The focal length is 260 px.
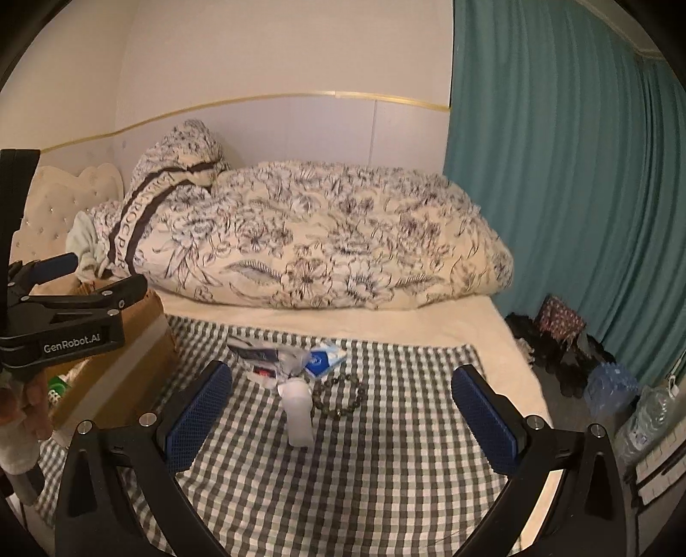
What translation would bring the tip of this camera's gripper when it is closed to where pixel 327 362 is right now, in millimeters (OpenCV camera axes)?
(-25, 82, 282)

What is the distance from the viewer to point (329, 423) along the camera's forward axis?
0.34 m

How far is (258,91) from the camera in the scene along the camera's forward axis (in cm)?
95.6

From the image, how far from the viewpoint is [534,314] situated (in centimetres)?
145.9

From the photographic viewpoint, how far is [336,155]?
108.6 centimetres

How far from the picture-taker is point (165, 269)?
0.51 metres

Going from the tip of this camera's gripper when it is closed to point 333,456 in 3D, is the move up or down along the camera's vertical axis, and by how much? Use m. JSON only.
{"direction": "down", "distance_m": 0.181}

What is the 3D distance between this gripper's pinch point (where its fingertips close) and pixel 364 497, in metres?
0.24

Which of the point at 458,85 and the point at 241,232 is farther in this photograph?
the point at 458,85

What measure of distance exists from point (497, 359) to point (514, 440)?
0.45 m

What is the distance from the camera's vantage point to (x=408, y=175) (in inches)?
29.48

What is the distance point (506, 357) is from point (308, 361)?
1.246 ft

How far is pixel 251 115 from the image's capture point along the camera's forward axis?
3.337 ft

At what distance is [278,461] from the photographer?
0.28 metres

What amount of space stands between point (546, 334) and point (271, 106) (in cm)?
199.3

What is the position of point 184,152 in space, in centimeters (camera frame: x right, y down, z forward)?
(-55.6, -47.7, 72.0)

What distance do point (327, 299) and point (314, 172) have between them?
0.40 m

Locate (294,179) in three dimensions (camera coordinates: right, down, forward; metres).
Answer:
(-0.137, -0.311, 0.706)

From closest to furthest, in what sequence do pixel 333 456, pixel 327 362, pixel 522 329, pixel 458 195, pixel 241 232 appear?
pixel 333 456 → pixel 327 362 → pixel 241 232 → pixel 458 195 → pixel 522 329

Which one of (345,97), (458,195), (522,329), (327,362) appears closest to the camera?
(327,362)

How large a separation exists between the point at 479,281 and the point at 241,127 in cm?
121.8

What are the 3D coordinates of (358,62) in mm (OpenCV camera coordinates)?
(71, -993, 851)

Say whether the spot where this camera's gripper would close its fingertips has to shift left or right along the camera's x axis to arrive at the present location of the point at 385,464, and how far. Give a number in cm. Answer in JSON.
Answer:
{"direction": "right", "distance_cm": 5.3}

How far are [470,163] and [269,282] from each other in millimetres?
1084

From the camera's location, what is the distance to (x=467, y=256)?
59.0 centimetres

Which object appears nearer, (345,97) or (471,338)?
(471,338)

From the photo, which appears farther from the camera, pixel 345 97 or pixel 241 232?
pixel 345 97
